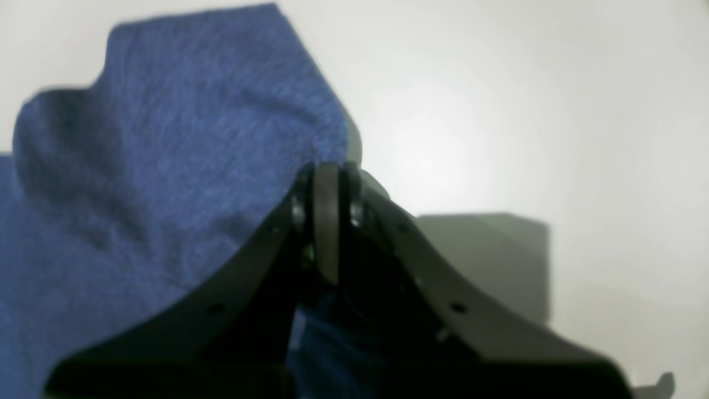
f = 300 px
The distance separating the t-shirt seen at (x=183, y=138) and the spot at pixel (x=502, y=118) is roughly five inches.
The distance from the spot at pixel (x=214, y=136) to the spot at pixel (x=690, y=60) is seven inches.
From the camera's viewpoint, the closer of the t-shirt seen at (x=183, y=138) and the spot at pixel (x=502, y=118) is the spot at pixel (x=502, y=118).
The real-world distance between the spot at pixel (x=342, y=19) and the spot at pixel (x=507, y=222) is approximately four inches.
